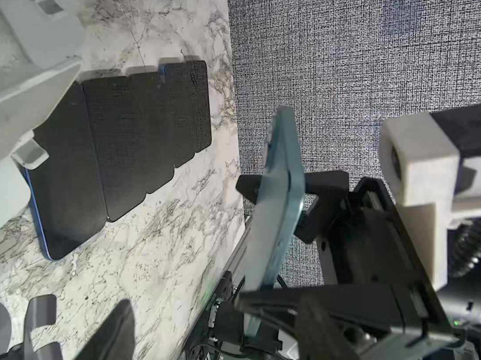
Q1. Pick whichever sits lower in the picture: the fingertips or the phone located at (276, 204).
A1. In the picture, the fingertips appear lower than the phone located at (276, 204).

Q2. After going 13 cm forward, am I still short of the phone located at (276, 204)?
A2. no

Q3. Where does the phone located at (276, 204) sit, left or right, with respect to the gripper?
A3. To bring the tool in line with the phone located at (276, 204), nudge it right.

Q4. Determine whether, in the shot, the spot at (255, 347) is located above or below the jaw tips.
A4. In the shot, the spot at (255, 347) is below the jaw tips.

